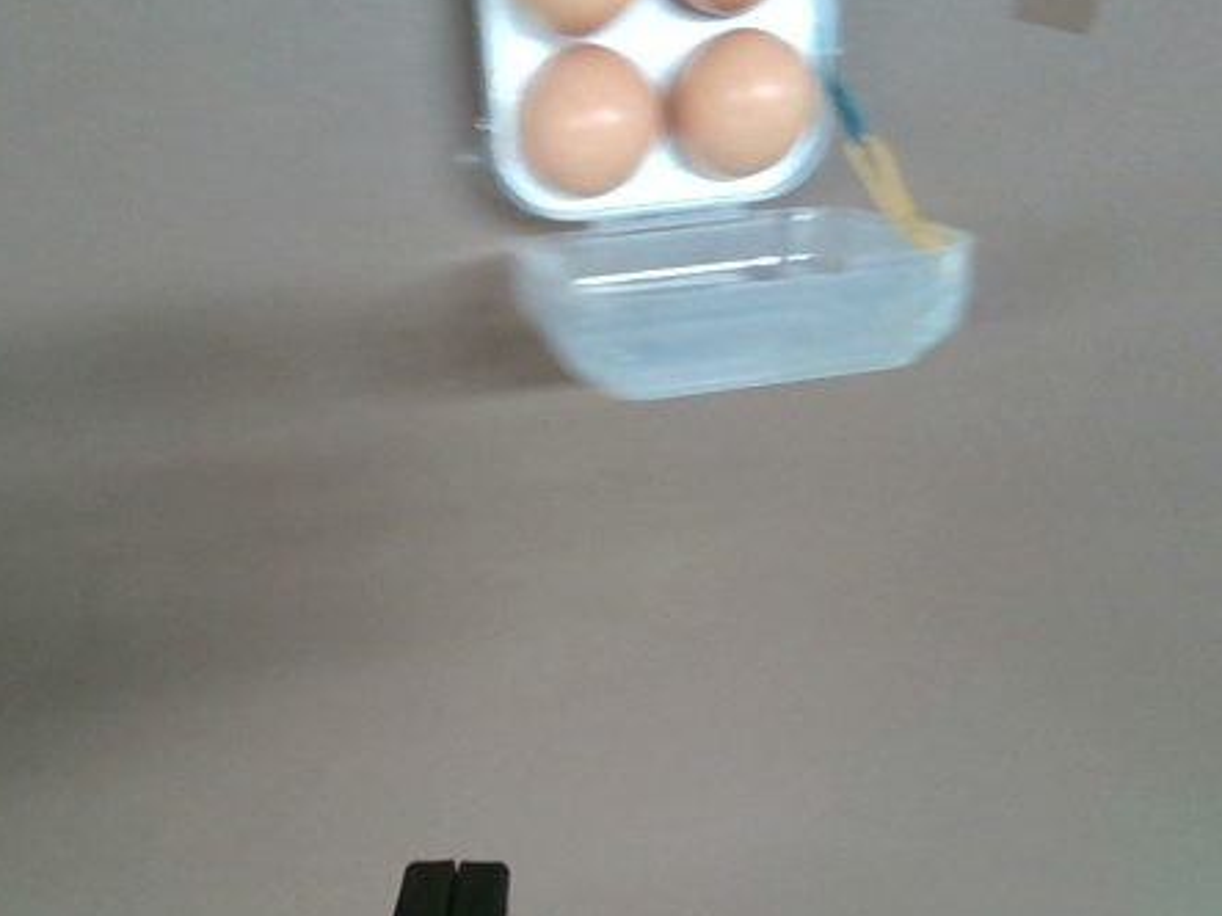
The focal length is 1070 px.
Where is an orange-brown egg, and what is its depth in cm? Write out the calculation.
Location: (591, 114)
Opposite edges: (535, 173), (638, 70)
Size in the image = √((638 − 535)² + (173 − 70)²) = 146 px
Real size ≈ 4.0 cm
Distance from the camera = focal length × real size ÷ size in the image = 1070 × 4.0 ÷ 146 = 29.3 cm
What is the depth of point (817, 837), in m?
0.469
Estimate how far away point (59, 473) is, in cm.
36.0
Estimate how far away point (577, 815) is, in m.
0.446
